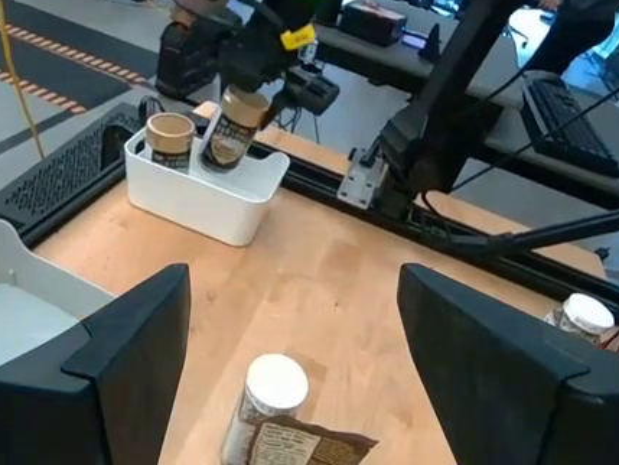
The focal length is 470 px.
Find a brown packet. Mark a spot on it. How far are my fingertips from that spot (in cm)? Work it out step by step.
Where the fingertips would meet: at (292, 291), depth ≈ 11.0 cm
Brown packet: at (292, 442), depth ≈ 31.6 cm
Forward = object depth − fingertip depth = 31.6 − 11.0 = 20.6 cm
Right of the fingertips ≈ 1.9 cm
Down from the fingertips ≈ 13.9 cm
Distance = √(forward² + right² + down²) = √(20.6² + 1.9² + 13.9²) = 24.9 cm
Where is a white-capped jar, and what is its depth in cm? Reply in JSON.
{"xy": [583, 318], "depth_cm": 48.1}
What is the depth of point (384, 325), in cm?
54.9
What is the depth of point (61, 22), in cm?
332.3
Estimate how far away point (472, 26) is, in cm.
55.3
